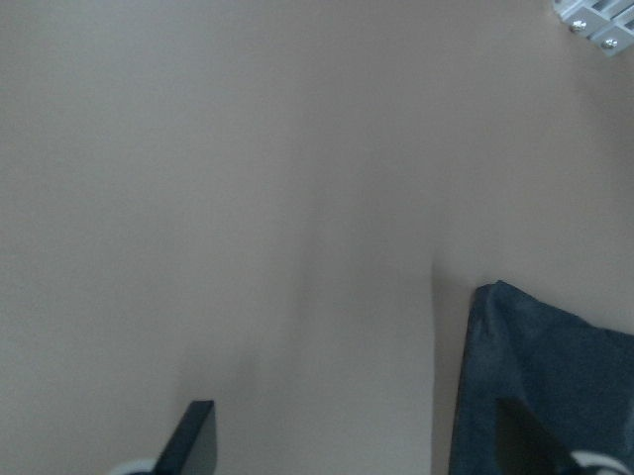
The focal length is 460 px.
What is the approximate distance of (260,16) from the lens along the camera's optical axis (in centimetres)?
25.3

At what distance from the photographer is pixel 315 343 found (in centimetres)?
22.7

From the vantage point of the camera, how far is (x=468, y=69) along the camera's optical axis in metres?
0.299

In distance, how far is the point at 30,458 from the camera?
0.178 meters

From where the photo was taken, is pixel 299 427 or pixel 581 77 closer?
pixel 299 427

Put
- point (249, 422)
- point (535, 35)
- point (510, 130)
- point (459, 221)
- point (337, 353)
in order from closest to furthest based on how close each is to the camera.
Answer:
point (249, 422) < point (337, 353) < point (459, 221) < point (510, 130) < point (535, 35)

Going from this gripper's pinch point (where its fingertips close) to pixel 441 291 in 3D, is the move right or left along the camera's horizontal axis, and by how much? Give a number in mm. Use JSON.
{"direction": "right", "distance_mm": 56}

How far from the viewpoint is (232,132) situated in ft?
0.766

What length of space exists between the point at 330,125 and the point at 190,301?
0.121 metres

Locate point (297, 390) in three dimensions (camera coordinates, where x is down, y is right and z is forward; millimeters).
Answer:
(74, -11, 220)

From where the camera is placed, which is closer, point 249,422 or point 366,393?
point 249,422

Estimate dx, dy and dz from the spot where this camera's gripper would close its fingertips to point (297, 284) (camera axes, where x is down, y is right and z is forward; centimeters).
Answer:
(-3.5, -2.4, 6.9)

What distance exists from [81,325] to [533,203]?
26.8 centimetres

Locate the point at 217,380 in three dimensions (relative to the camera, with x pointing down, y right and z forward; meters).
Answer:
(0.065, -0.047, 0.207)

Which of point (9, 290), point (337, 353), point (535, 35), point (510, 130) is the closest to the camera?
point (9, 290)

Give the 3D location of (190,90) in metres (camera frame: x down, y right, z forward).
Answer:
(-0.074, -0.066, 0.230)

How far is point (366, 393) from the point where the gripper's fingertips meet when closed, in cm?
7.5

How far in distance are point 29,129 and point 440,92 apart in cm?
22.5

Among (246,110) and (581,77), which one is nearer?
(246,110)

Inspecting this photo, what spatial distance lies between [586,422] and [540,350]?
4.4cm

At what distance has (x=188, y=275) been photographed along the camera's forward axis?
0.694 ft

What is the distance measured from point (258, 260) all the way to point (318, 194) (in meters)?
0.049

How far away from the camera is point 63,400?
0.185 m

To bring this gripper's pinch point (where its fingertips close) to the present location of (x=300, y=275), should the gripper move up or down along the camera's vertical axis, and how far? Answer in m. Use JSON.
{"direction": "up", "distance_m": 0.039}

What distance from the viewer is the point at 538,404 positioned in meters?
0.251

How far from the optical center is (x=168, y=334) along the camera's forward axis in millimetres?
204

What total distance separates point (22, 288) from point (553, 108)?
1.095 feet
